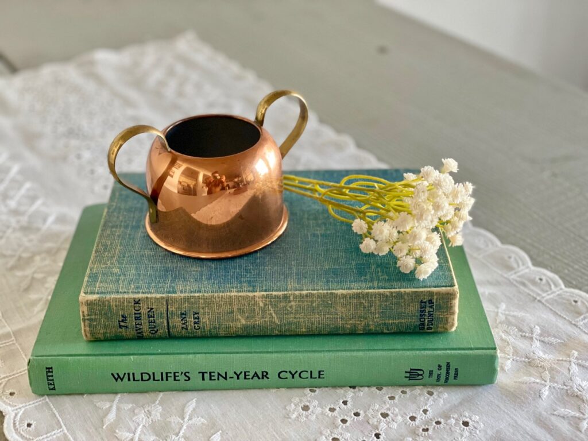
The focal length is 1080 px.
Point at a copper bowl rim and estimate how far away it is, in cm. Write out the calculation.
Pixel: (211, 116)
Endpoints: (165, 135), (263, 131)
Span in the image = √((263 - 165)² + (135 - 131)²) = 98 px
True span ≈ 5.5 cm
Depth = focal length · true span / span in the image = 1080 · 5.5 / 98 = 60.6 cm
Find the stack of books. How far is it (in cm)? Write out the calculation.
Pixel: (254, 311)
Endpoints: (49, 308), (483, 314)
Span in the image = √((483 - 49)² + (314 - 308)²) = 434 px
True span ≈ 22.6 cm
Depth = focal length · true span / span in the image = 1080 · 22.6 / 434 = 56.2 cm
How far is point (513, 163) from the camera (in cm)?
77.6
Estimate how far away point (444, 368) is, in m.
0.559
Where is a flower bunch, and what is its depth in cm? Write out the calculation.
Pixel: (398, 213)
Endpoints: (285, 188), (470, 218)
Span in the image = √((470 - 285)² + (218 - 188)²) = 187 px
True span ≈ 9.9 cm
Depth = focal length · true span / span in the image = 1080 · 9.9 / 187 = 57.2 cm
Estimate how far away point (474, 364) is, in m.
0.558
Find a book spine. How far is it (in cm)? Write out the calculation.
Pixel: (254, 371)
Endpoints: (28, 374), (494, 367)
Span in the image = √((494 - 28)² + (374 - 367)²) = 466 px
True span ≈ 24.2 cm
Depth = focal length · true span / span in the image = 1080 · 24.2 / 466 = 56.1 cm
